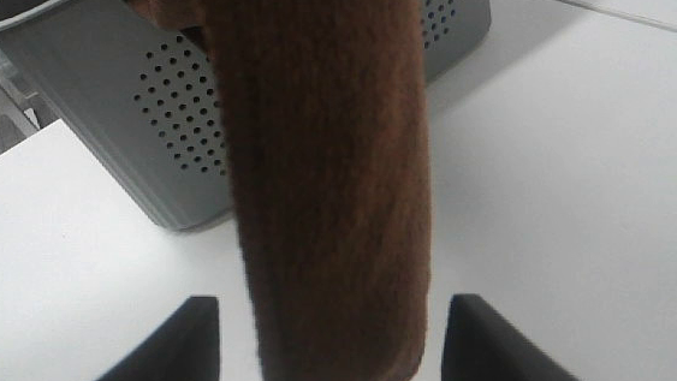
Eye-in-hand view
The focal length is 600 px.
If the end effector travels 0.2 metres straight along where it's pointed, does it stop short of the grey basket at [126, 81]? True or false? True.
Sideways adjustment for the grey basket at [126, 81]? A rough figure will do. Left by 0.12 metres.
